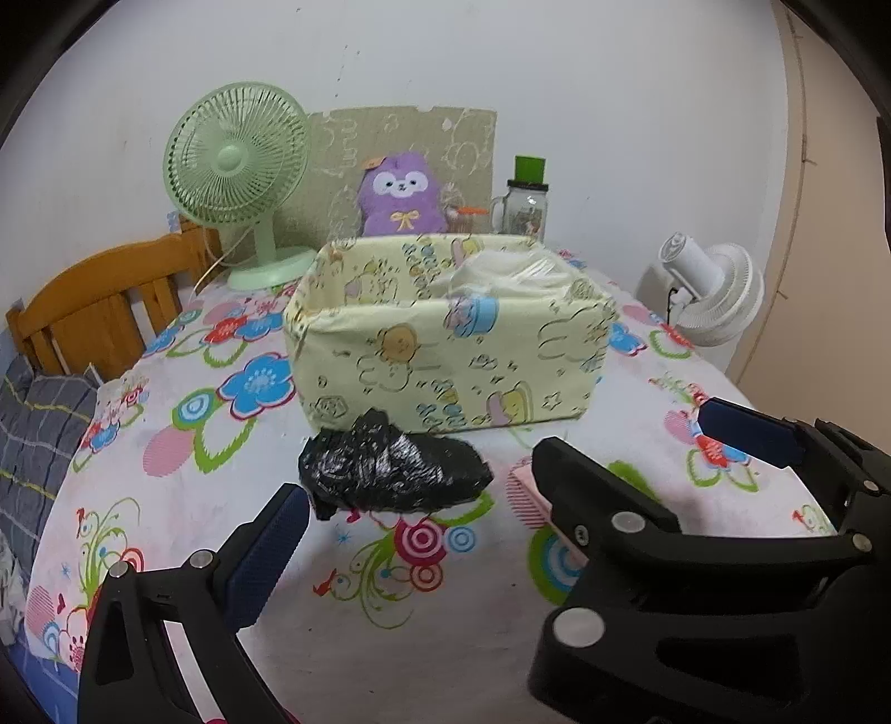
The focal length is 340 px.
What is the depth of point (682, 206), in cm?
66.1
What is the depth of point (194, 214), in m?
0.331
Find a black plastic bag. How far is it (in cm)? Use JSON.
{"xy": [389, 471], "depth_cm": 17.4}
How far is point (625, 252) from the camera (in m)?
0.731
